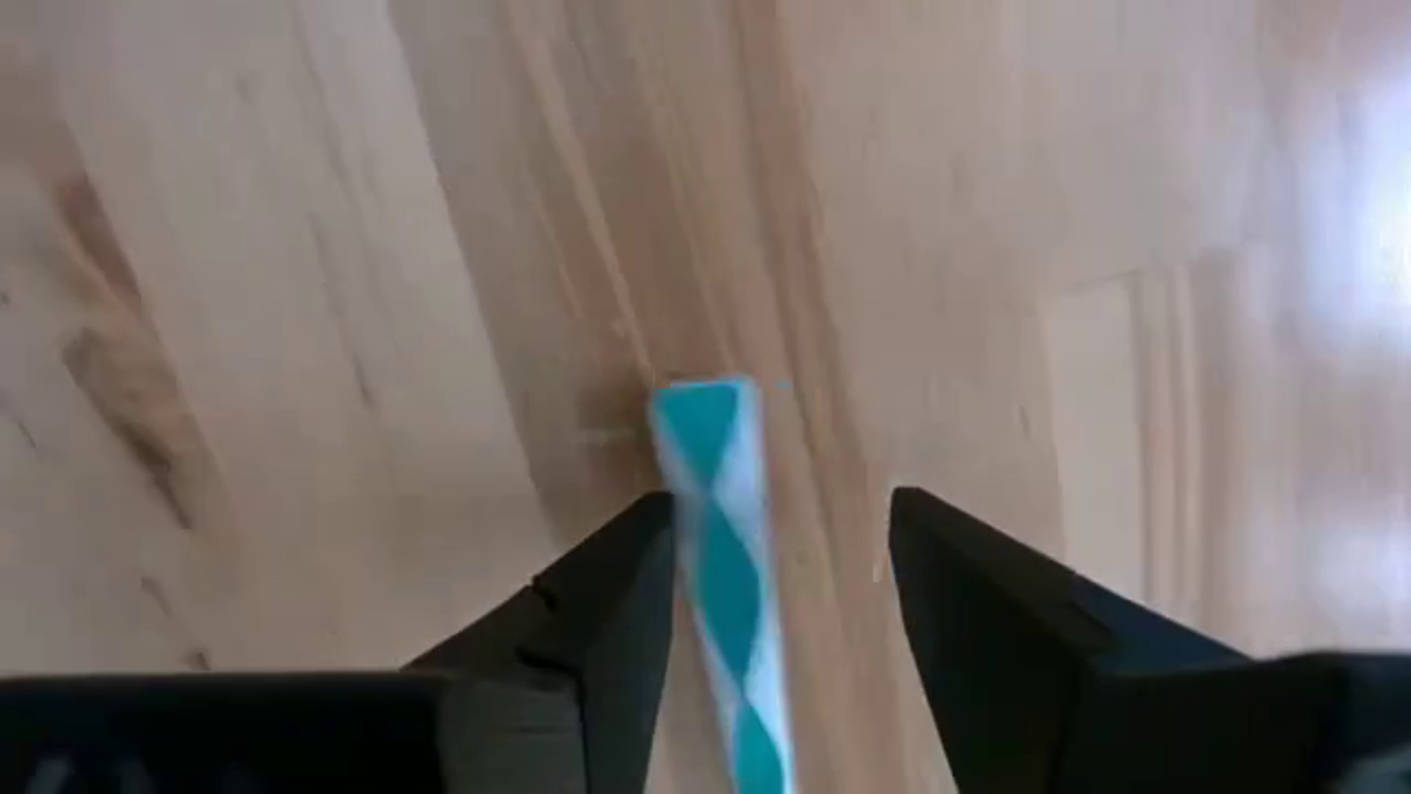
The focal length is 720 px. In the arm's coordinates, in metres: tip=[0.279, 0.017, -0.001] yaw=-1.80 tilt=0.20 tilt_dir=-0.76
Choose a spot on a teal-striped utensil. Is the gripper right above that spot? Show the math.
Teal-striped utensil: pixel (711, 475)
Where the gripper would land: (773, 493)
Error right in the image ≈ -0.012 m
Error up in the image ≈ 0.007 m
Image right, in the arm's axes = (cos(yaw), sin(yaw)) = (cos(-1.80), sin(-1.80)) = (-0.227, -0.974)
Image up, in the arm's axes = (-sin(yaw), cos(yaw)) = (0.974, -0.227)
Move = error right × image right + error up × image up = -0.012 × (-0.227, -0.974) + 0.007 × (0.974, -0.227) = (0.010, 0.010) m
Goal = tip + move = (0.279, 0.017) + (0.010, 0.010) = (0.289, 0.027) m
Length of the move = √(0.010² + 0.010²) = 0.014 m
Lined up (within 0.02 m)? 0.014 < 0.02, so yes
